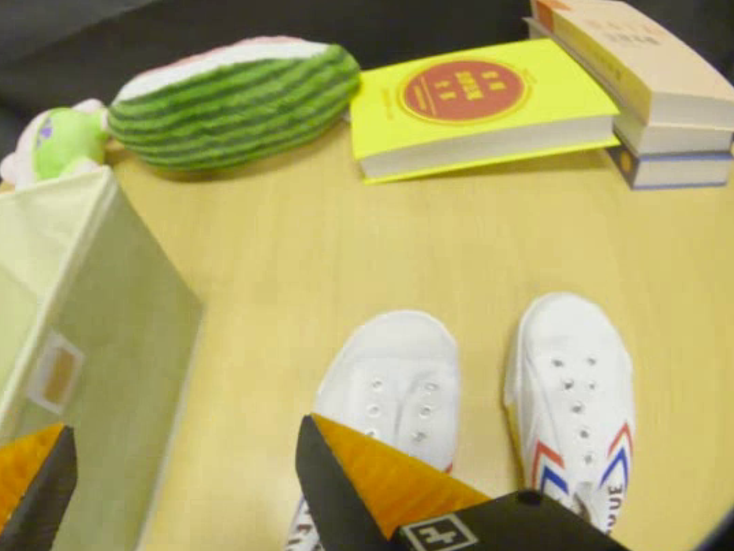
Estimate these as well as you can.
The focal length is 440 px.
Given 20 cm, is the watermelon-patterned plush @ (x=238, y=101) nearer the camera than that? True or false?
False
